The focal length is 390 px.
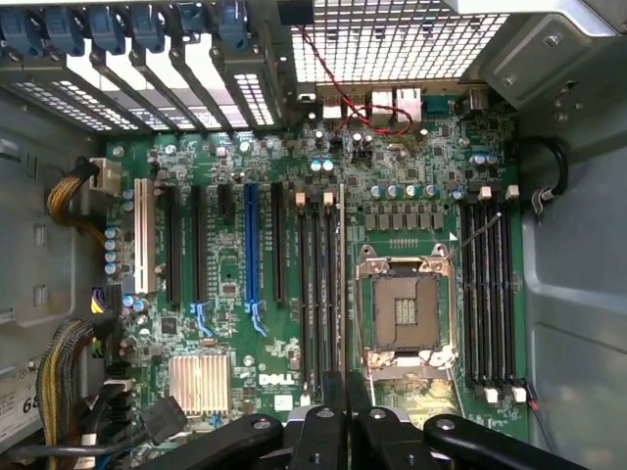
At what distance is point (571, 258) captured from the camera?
0.798ft

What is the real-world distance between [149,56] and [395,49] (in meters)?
0.134

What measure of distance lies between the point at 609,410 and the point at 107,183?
1.152 ft

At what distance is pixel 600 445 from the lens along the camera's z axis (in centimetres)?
21.8

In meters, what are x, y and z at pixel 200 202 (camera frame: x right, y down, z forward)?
(-0.085, -0.028, 0.292)

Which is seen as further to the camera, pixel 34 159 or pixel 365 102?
pixel 365 102

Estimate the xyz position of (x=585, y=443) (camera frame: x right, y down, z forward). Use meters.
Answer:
(0.164, 0.123, 0.230)

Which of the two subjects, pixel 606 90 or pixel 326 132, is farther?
pixel 326 132

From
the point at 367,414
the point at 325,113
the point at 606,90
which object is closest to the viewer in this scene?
the point at 367,414

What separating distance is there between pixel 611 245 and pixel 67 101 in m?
0.326

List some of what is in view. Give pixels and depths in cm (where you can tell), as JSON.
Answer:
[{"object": "ram", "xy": [340, 284]}, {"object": "socket", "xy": [404, 317], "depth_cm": 29.4}]

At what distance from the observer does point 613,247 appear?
205 millimetres

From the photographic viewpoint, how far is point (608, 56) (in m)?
0.176

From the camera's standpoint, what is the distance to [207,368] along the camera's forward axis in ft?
0.955

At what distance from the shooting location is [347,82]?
0.266 metres

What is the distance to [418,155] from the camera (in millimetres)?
299

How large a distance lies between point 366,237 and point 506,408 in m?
0.168

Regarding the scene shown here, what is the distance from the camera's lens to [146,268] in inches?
11.24
